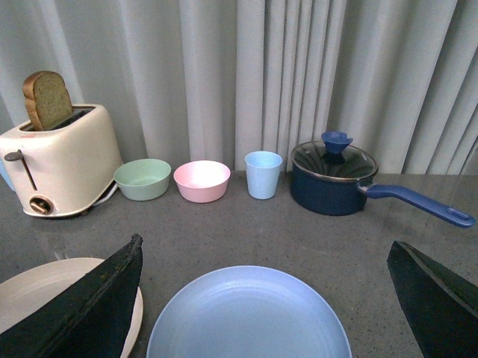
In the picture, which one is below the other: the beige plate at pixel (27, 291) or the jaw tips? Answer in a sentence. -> The beige plate at pixel (27, 291) appears below the jaw tips in the picture.
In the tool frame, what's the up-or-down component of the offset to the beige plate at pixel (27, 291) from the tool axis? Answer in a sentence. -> Nudge it 25.6 cm down.
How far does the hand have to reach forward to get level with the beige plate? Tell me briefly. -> About 19.3 cm.
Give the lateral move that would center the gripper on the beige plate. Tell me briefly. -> For the beige plate: 29.4 cm left.
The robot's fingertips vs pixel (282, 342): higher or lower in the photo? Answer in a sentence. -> In the photo, the robot's fingertips appear higher than pixel (282, 342).
